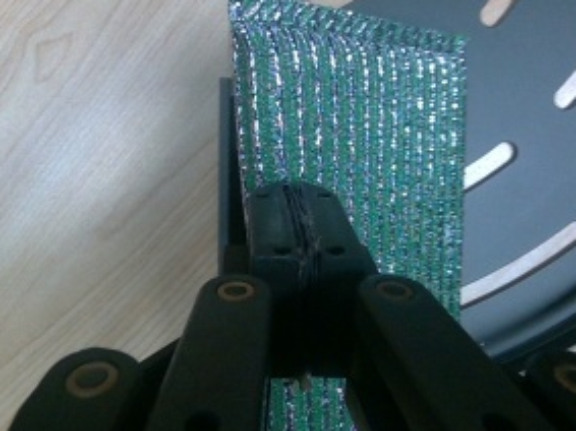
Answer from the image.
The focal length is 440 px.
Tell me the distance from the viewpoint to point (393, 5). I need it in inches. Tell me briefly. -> Close to 6.2 inches.
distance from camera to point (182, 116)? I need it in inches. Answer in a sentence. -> It's 6.3 inches away.
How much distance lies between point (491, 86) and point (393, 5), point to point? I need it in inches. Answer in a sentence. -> I'd say 1.8 inches.
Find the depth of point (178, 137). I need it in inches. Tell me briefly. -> 6.3 inches or so.
